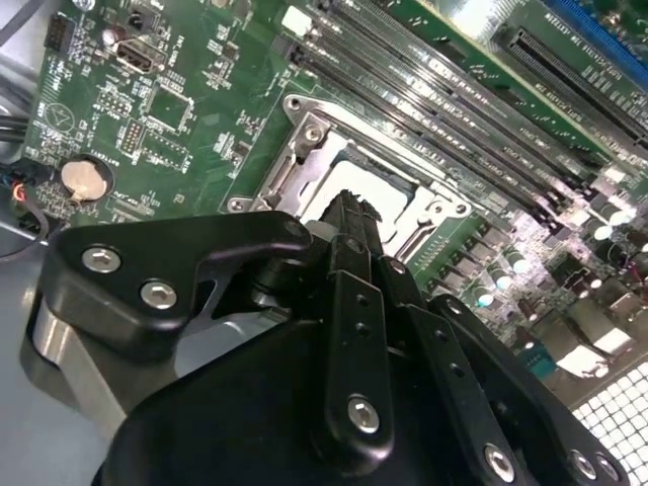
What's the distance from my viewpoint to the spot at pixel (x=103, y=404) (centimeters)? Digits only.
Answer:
6.4
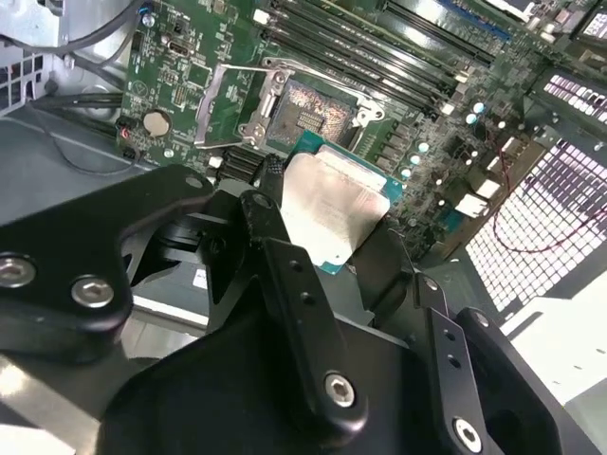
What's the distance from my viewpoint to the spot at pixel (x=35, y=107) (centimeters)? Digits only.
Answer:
29.5
